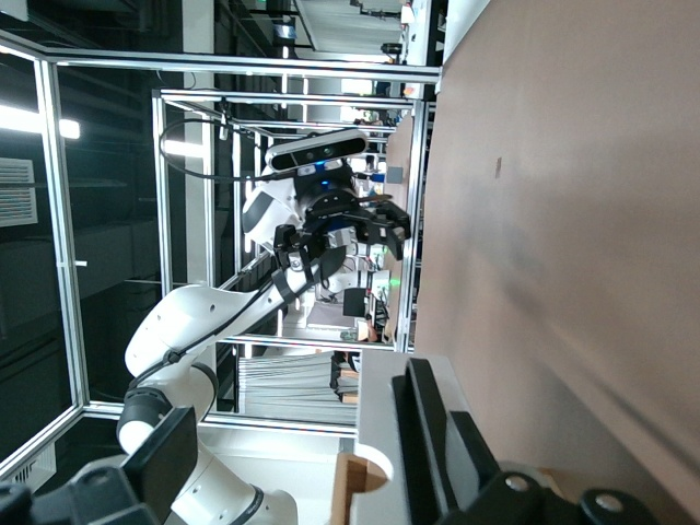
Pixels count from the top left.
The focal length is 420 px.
[request] what depth is the point near (431,438) at
Roughly is fine.
[reply] 22 cm
[request] How far from the camera would you say the spot at pixel (661,165) is? Roughly is fine.
[reply] 27 cm
[request] Report the depth value at the spot at pixel (604,191). Roughly is fine.
[reply] 34 cm
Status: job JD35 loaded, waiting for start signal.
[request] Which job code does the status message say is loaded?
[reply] JD35
[request] Tell me how far into the scene the spot at pixel (26,49) sits, measured from the camera. Roughly is fine.
[reply] 118 cm
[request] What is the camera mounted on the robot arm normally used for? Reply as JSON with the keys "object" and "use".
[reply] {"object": "camera", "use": "capturing images so the robot can see its surroundings"}
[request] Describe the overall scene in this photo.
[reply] The view is turned on its side and shows a white robot arm with black joints and a camera mounted near its end. Metal framing stands around it, and a plain brownish surface fills the right side. Dark gripper parts show along the bottom edge.
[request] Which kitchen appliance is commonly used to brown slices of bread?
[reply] A toaster
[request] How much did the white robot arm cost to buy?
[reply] The photo can't show what the arm cost, so I can't tell.
